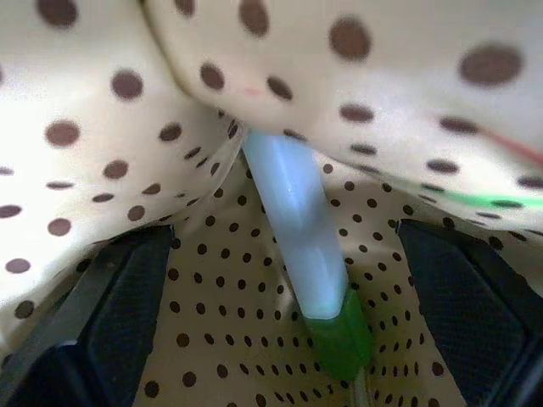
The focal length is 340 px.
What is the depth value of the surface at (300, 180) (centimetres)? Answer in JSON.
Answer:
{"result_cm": 10.9}
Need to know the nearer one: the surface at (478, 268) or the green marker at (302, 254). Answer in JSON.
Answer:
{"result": "surface at (478, 268)"}
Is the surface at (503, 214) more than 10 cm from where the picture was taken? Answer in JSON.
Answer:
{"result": false}
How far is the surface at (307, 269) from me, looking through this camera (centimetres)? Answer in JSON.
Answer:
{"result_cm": 11.7}
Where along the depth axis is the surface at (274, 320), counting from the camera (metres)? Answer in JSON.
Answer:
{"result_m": 0.136}
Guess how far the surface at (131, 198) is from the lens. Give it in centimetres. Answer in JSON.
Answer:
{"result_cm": 7.3}
